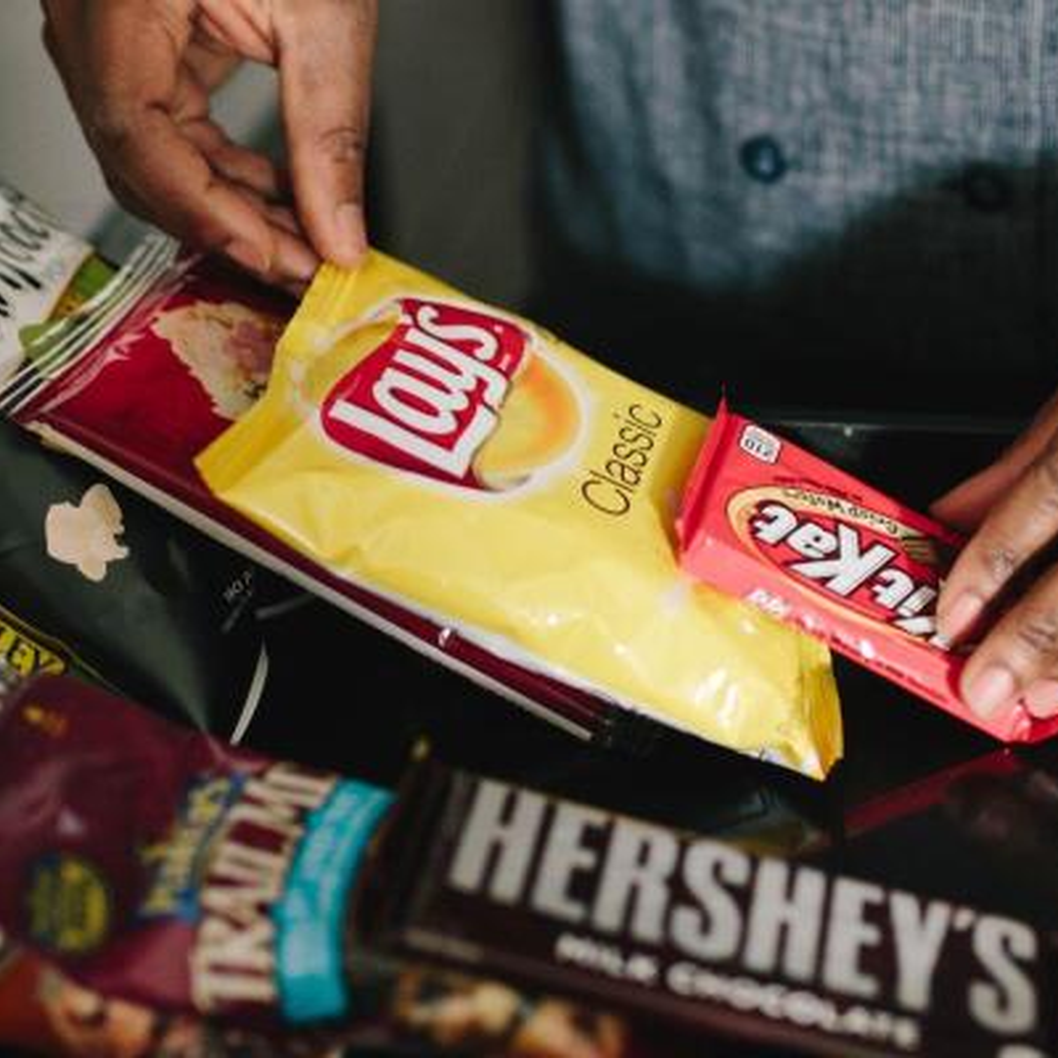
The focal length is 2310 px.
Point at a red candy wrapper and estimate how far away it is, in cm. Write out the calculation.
Position in the image: (831, 562)
Opposite edges: (699, 456), (1048, 736)
Size in pixels = sqrt((1048 - 699)^2 + (736 - 456)^2) = 447 px
Physical size: about 10.0 cm
Depth = focal length * physical size / size in pixels = 2310 * 10.0 / 447 = 51.7 cm
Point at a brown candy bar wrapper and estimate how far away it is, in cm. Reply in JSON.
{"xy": [718, 935], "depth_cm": 42.5}
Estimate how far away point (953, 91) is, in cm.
65.9
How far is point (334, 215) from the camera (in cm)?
55.3
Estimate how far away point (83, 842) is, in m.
0.423
